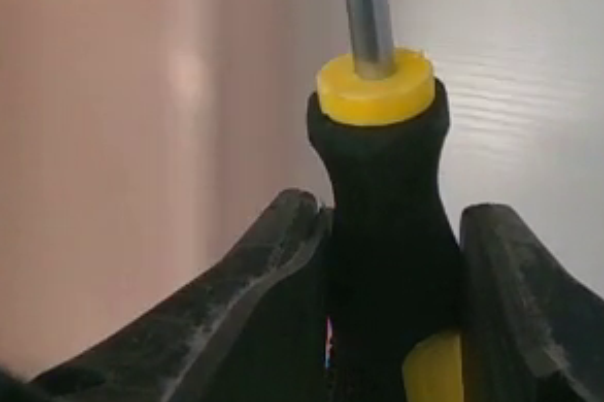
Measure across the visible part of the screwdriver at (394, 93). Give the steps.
Real size ~ 1.9 cm
Edge pixels: (310, 98), (444, 91)
Size in pixels = sqrt((444 - 310)**2 + (98 - 91)**2) = 134 px
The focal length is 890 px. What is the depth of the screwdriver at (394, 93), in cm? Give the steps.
Distance from the camera = focal length * real size / size in pixels = 890 * 1.9 / 134 = 12.6 cm
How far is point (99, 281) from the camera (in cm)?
42.0
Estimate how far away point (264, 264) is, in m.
0.105
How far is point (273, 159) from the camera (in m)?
0.401
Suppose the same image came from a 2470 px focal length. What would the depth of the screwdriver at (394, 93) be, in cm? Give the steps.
Distance from the camera = focal length * real size / size in pixels = 2470 * 1.9 / 134 = 35.0 cm
